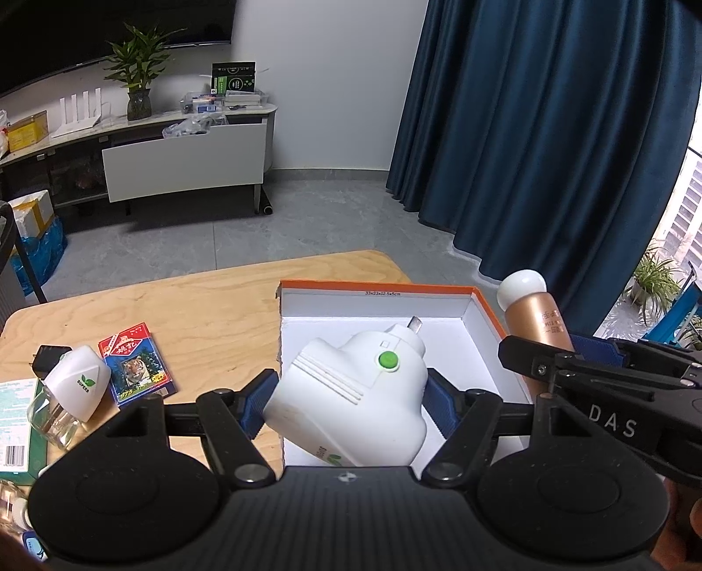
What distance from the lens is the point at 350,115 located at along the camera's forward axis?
1.483 m

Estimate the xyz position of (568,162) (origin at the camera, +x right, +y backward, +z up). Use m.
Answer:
(0.718, -0.829, 0.454)

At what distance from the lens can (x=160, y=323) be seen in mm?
316

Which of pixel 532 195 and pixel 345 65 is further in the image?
pixel 345 65

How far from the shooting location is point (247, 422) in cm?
10.0

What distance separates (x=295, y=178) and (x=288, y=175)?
44 mm

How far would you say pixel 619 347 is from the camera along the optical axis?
0.135 m

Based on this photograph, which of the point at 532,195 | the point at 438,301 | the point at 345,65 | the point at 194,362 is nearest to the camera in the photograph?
the point at 194,362

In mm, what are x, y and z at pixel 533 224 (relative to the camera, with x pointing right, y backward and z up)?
(654, -1014, 274)

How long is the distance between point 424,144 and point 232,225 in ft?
3.014

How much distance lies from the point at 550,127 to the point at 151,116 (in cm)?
143.0

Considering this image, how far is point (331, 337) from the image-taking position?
340 millimetres

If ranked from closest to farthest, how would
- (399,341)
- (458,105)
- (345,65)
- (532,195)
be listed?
(399,341), (532,195), (458,105), (345,65)

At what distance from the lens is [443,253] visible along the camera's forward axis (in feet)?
4.305

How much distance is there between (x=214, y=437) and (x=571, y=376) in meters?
0.120

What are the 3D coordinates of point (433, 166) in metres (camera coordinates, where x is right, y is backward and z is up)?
(0.372, -1.338, 0.596)

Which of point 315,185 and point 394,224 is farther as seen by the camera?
point 315,185

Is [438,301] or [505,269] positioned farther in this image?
[505,269]

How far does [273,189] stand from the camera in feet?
5.037

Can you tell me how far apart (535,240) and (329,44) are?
124.4 cm

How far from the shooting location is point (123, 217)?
1158mm

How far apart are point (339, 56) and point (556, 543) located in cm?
169.6

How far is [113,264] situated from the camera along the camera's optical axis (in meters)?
0.934
